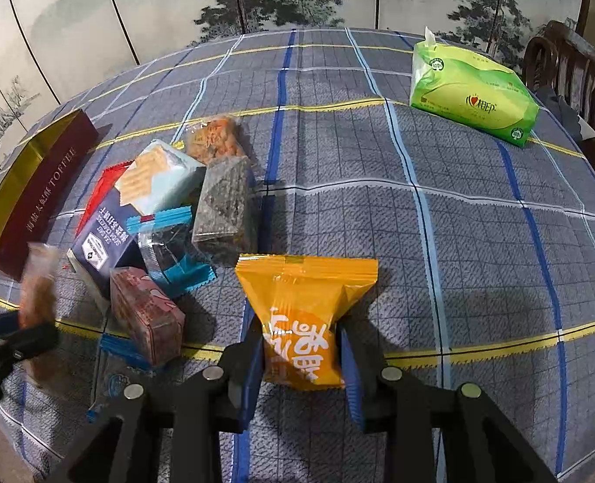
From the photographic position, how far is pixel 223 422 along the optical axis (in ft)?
0.199

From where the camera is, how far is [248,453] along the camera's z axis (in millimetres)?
100

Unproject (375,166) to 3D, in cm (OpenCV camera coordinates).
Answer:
(5.6, -5.5, 18.5)

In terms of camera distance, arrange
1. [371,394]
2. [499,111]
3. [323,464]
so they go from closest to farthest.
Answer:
[371,394] < [323,464] < [499,111]

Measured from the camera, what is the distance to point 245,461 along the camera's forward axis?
98 mm

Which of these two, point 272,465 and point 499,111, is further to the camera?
point 499,111

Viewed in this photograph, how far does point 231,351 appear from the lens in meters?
0.087

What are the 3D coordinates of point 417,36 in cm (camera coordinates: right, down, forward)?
(23.9, -41.7, 38.3)

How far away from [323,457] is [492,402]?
84 mm

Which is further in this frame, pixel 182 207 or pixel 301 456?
pixel 182 207

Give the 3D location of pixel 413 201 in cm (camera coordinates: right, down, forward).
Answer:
(7.7, -2.7, 16.5)

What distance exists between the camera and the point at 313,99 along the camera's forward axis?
0.240 m

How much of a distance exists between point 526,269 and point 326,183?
155 mm

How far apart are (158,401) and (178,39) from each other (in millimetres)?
1145

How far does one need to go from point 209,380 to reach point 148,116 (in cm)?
32.5

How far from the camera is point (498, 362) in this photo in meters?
0.109

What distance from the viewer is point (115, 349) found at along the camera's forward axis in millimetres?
115

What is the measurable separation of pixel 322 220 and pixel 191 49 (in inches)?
20.55

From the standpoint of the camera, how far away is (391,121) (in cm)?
21.1

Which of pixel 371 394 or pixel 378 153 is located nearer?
pixel 371 394

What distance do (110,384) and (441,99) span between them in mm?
344

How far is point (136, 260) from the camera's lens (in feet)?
0.487

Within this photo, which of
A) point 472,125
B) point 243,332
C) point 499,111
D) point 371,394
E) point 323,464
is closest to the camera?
point 371,394
